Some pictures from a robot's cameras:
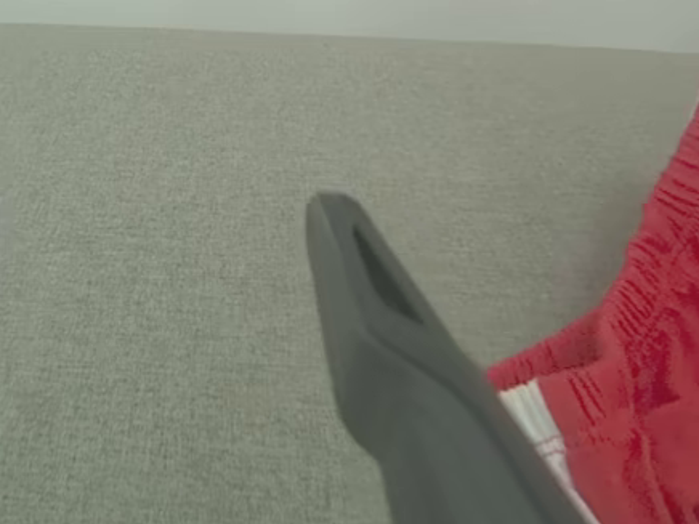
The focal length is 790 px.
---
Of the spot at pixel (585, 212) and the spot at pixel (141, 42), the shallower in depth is the spot at pixel (585, 212).
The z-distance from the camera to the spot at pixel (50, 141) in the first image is 34 cm.
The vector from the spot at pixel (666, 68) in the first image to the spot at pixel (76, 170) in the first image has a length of 34 cm.
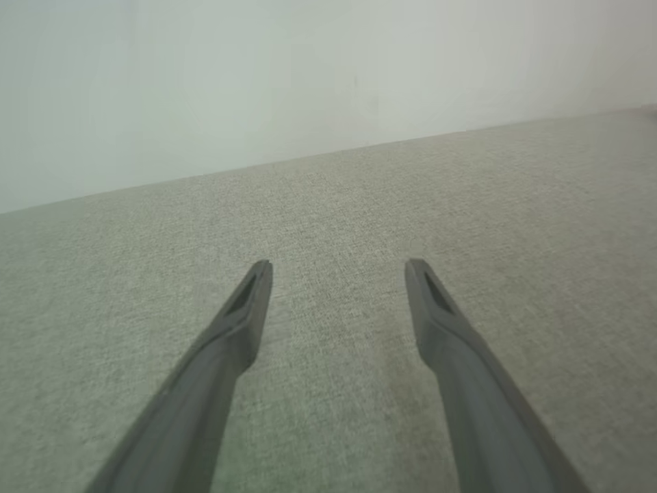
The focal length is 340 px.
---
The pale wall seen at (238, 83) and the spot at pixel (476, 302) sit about 39 cm from each other.
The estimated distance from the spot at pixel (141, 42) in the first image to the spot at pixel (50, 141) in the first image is 13 cm.
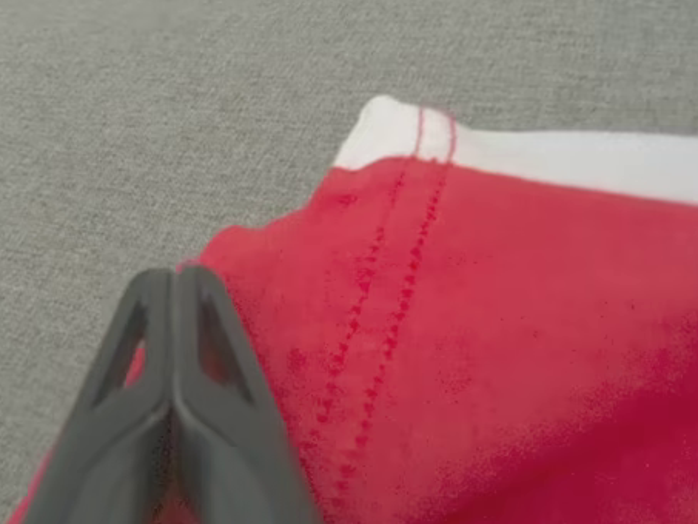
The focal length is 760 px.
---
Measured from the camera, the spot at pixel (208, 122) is 18 cm away.
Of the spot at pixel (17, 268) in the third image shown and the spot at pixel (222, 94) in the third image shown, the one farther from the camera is the spot at pixel (222, 94) in the third image shown.
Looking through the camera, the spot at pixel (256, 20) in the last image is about 22 cm away.
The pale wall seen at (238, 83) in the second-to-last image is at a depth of 41 cm.
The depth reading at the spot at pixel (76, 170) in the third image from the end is 32 cm.
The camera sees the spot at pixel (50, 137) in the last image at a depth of 19 cm.
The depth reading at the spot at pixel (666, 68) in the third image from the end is 48 cm.
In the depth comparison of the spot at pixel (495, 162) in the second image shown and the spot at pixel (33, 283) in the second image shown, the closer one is the spot at pixel (33, 283) in the second image shown.
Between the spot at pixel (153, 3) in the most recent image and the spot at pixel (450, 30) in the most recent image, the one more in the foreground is the spot at pixel (450, 30) in the most recent image.
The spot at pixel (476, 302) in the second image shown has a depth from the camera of 14 cm.
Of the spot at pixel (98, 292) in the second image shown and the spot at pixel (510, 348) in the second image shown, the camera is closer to the spot at pixel (510, 348) in the second image shown.
